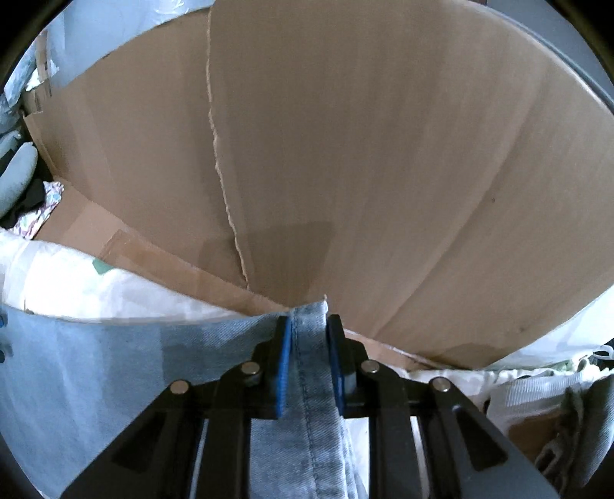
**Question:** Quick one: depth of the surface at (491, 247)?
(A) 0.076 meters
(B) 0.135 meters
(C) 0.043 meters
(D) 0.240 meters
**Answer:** (A) 0.076 meters

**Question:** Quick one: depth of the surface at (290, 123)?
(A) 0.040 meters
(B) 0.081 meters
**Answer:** (B) 0.081 meters

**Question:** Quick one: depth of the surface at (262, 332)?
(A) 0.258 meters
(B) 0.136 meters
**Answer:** (B) 0.136 meters

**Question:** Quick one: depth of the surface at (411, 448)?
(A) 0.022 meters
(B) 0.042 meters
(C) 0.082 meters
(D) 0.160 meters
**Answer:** (B) 0.042 meters

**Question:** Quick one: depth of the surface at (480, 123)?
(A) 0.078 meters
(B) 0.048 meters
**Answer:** (B) 0.048 meters

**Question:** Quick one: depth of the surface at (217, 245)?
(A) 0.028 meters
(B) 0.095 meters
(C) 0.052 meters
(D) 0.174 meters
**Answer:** (D) 0.174 meters

